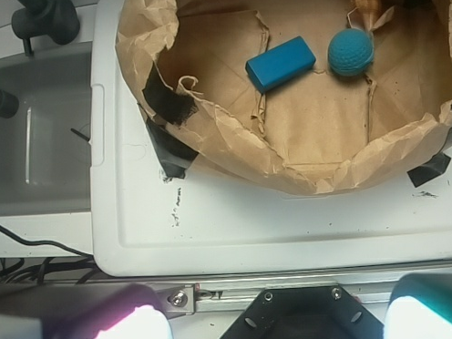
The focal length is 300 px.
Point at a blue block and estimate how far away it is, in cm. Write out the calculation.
Position in the image: (279, 64)
Endpoints: (250, 79), (310, 50)
Size in the image = √((310 - 250)² + (79 - 50)²) = 67 px
Physical size ≈ 6.3 cm
Distance = focal length × physical size / size in the image = 300 × 6.3 / 67 = 28.2 cm
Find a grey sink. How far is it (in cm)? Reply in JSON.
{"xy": [36, 128], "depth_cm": 29.9}
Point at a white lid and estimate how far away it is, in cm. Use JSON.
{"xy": [291, 225], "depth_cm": 28.0}
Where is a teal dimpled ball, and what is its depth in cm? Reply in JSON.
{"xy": [351, 52], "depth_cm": 25.8}
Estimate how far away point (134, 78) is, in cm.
18.0
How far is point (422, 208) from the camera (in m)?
0.278
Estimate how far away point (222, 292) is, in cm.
27.6
